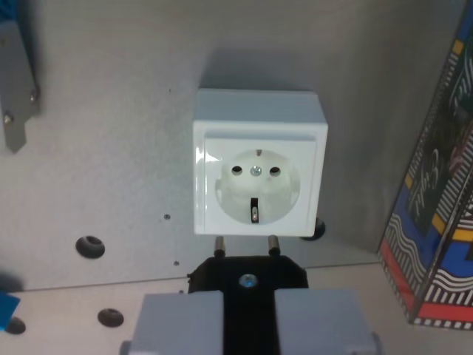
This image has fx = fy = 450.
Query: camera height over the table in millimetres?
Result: 233 mm
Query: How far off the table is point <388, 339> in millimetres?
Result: 0 mm
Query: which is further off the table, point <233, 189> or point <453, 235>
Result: point <453, 235>
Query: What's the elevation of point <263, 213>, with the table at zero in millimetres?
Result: 43 mm
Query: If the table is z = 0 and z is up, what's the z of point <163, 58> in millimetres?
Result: 0 mm
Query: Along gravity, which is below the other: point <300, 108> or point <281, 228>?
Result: point <300, 108>
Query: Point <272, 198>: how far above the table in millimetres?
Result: 38 mm
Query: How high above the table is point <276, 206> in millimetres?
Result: 42 mm
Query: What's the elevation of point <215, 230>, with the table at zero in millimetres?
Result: 50 mm
